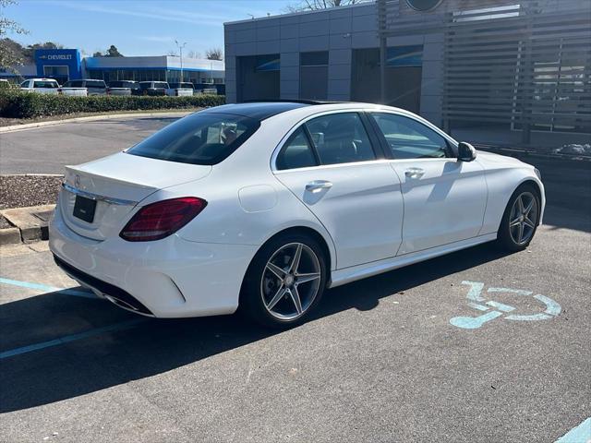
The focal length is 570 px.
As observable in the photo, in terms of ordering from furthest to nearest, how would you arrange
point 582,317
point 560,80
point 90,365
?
point 560,80, point 582,317, point 90,365

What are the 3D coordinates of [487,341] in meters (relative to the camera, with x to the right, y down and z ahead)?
(1.39, 0.87, 4.17)

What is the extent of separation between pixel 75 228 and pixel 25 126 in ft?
69.6

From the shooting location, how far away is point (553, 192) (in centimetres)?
1029

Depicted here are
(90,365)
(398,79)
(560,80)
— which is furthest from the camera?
(398,79)

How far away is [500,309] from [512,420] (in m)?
1.69

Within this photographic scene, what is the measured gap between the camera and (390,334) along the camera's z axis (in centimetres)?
428

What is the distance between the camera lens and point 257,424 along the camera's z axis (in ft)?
10.3

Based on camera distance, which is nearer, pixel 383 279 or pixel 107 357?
pixel 107 357

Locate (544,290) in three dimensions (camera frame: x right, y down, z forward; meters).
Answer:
(2.25, 0.62, 5.21)

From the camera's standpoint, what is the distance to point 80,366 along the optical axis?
380 centimetres

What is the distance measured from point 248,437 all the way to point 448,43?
18211mm

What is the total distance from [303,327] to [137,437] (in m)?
1.70

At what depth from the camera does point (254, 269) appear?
4.03m

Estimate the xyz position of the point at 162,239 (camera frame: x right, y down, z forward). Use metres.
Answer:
(-0.85, 0.11, 3.65)

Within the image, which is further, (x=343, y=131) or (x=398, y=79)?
(x=398, y=79)

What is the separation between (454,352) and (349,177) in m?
1.56

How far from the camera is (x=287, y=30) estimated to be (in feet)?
95.9

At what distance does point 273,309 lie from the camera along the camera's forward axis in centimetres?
430

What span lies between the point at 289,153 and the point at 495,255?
9.95 feet

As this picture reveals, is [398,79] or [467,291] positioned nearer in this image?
[467,291]

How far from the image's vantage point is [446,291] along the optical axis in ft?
17.0

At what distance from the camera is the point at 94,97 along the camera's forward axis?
32.2 meters
